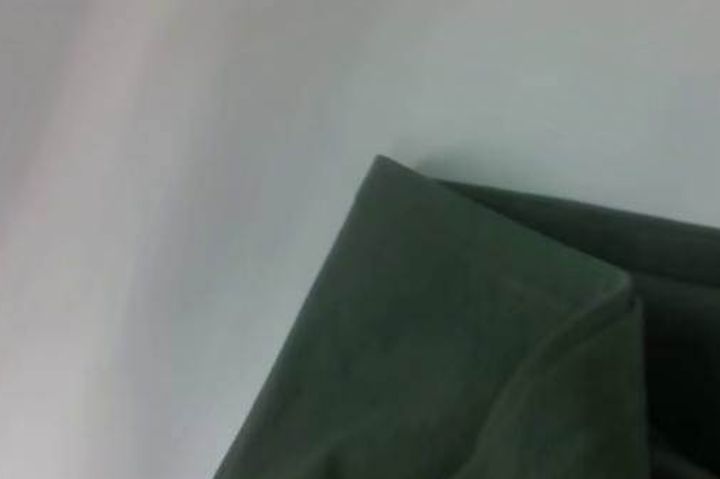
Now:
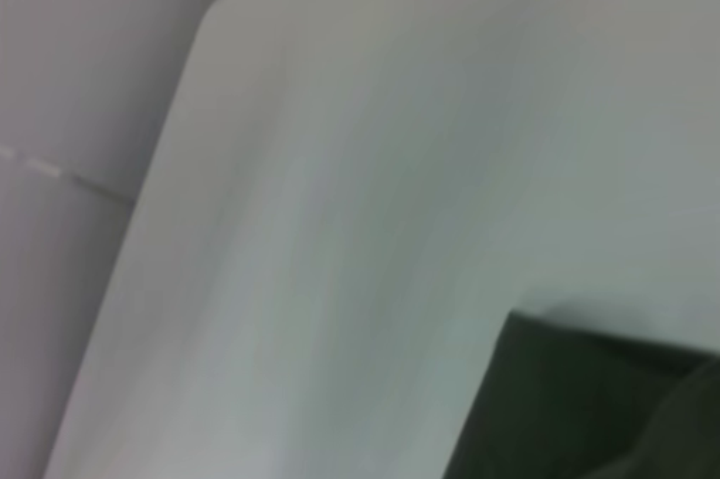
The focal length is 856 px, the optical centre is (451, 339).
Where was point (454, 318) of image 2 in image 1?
[311, 166]
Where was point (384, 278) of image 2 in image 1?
[234, 119]
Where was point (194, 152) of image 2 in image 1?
out of view
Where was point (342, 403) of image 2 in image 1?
[177, 261]
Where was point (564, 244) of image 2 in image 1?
[442, 82]
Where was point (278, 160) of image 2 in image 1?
out of view
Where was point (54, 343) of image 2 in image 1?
out of view
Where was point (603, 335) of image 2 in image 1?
[477, 186]
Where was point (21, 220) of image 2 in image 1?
out of view
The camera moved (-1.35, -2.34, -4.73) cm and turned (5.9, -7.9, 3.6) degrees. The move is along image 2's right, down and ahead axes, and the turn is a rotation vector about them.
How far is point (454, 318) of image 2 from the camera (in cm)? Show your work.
Same point in image 1: (311, 166)
Lens distortion: small
With the camera's turn undone = (311, 166) rotated by (-5.9, 7.9, -3.6) degrees = (424, 263)
Disparity in y = 263 - 318 = -55 px
Pixels from centre = 263 - 339 = -76 px
Depth = (focal length * move down - pixels from centre * move ahead) / disparity = (856 * (-2.34) - (-76) * (-4.73)) / (-55) = (-2003.04 - 359.48) / (-55) = -2362.52 / (-55) = 43.0 cm
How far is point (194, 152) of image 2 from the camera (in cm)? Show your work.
Same point in image 1: out of view, so can't triangulate
Estimated depth ~ 74.8 cm
